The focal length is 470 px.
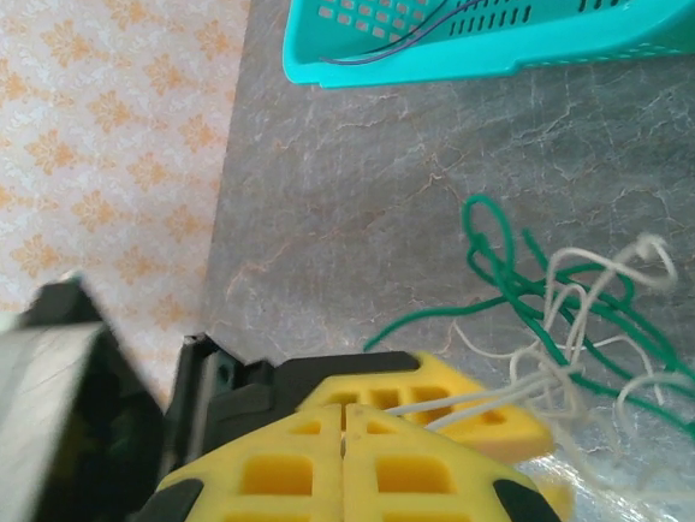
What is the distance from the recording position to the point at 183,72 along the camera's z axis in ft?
2.24

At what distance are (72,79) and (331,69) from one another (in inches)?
20.05

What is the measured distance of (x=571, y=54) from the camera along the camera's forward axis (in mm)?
146

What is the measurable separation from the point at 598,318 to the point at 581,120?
4.14 inches

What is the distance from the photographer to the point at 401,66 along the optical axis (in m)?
0.21

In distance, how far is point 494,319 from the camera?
285 millimetres

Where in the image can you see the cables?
(564, 314)

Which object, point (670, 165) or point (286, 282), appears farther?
point (286, 282)

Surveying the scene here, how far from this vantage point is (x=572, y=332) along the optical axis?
243mm

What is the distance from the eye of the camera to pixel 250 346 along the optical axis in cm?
56.0

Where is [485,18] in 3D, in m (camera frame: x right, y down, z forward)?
(0.091, -0.160, 0.305)

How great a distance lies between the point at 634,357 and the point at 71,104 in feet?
2.24

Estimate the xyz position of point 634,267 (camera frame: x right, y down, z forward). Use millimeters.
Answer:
(137, 3, 223)

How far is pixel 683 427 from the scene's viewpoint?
202 millimetres

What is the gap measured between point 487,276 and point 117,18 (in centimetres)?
61.9

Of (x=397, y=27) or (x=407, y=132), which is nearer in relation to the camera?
(x=397, y=27)

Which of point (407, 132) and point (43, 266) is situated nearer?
point (407, 132)

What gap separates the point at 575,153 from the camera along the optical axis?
25.1 centimetres
